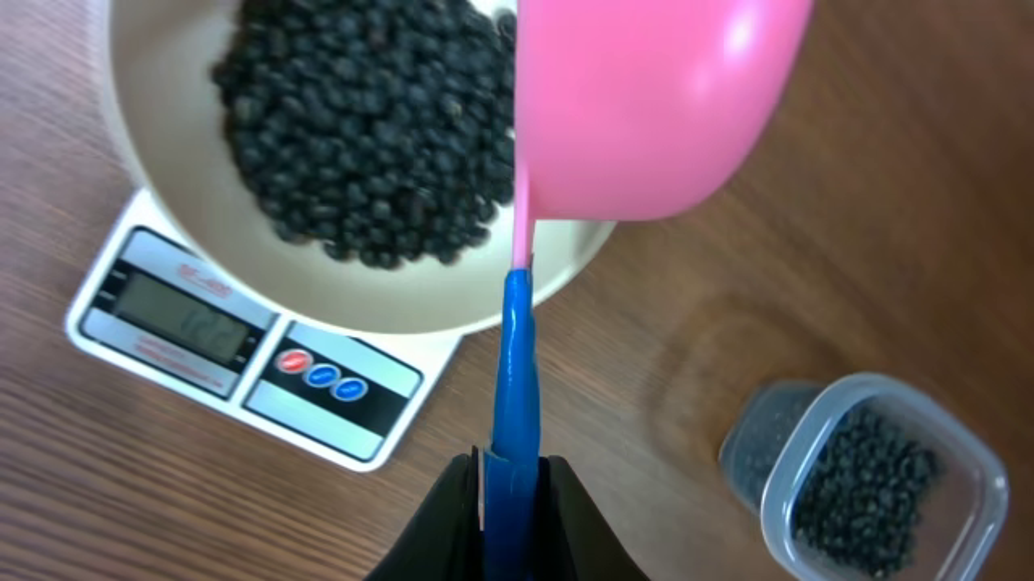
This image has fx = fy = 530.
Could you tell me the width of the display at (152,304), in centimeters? Somewhere near 2 cm.
